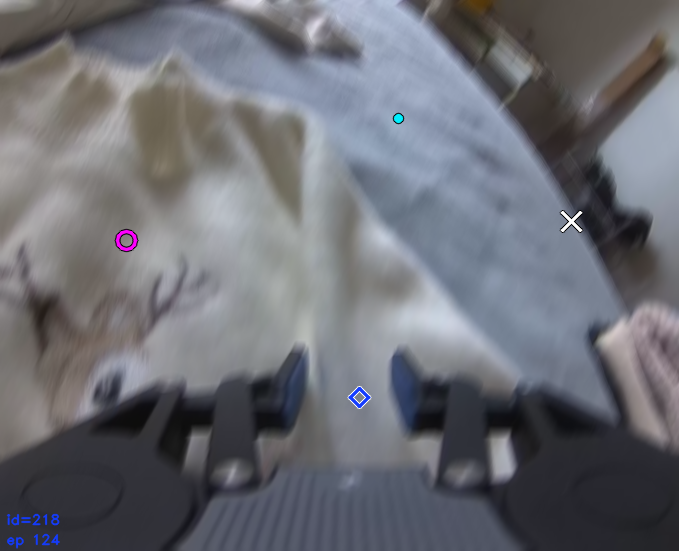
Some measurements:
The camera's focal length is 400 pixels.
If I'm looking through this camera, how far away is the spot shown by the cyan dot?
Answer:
Somewhere near 16.8 inches.
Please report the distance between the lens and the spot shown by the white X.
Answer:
Approximately 27.9 inches.
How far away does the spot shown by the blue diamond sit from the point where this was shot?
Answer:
It's 6.6 inches away.
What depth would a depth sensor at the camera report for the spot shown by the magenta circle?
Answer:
Looks like 6.0 inches.
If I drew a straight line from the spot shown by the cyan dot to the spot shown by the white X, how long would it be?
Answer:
Looks like 20.0 inches.
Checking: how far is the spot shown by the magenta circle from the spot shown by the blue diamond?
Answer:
About 4.9 inches, straight-line.
